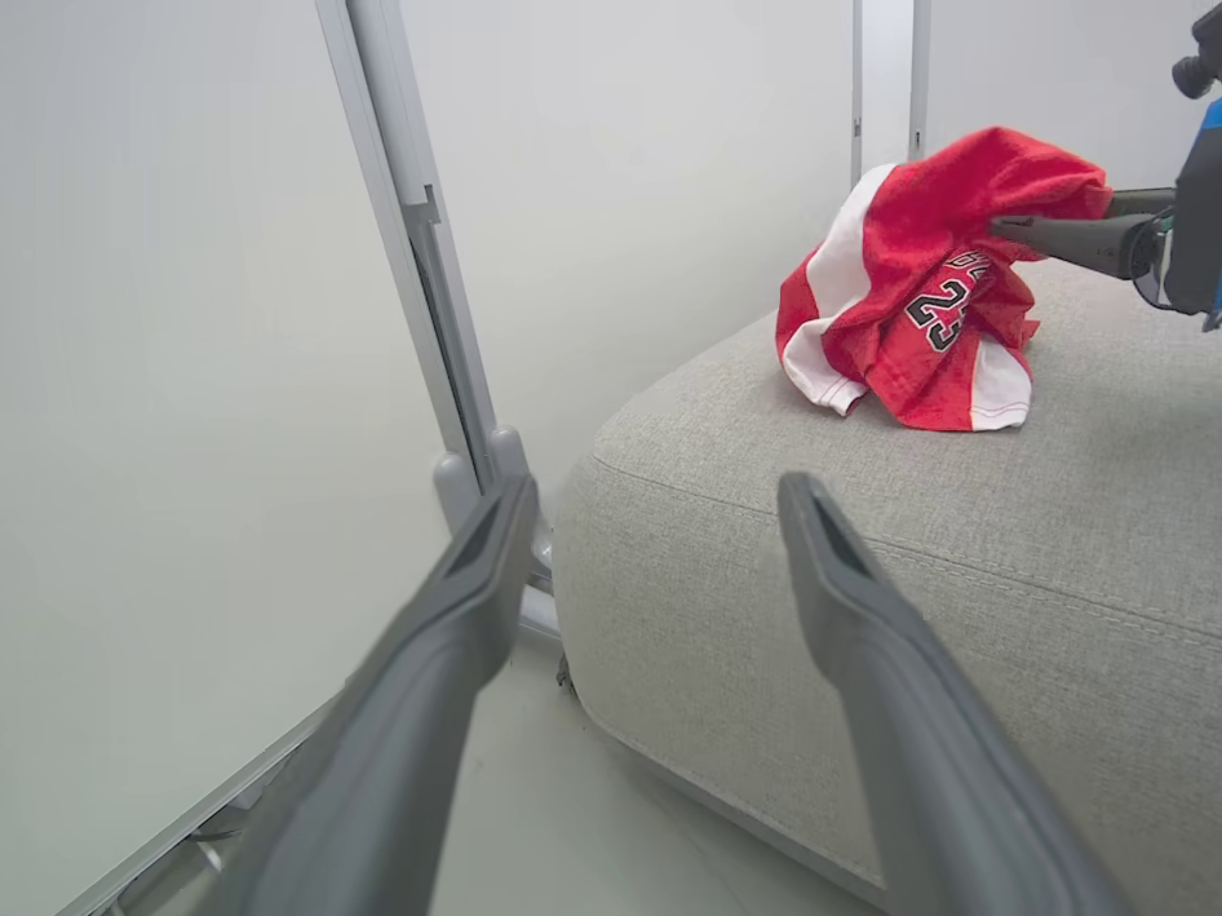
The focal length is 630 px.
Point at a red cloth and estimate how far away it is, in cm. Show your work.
Pixel: (908, 327)
Edge pixels: (883, 403), (990, 128)
Apparent span = sqrt((990 - 883)^2 + (403 - 128)^2) = 295 px
True span ≈ 15.1 cm
Depth = focal length * true span / apparent span = 630 * 15.1 / 295 = 32.2 cm
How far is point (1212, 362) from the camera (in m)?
0.355
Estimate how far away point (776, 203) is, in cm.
112.9
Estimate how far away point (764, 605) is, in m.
0.332
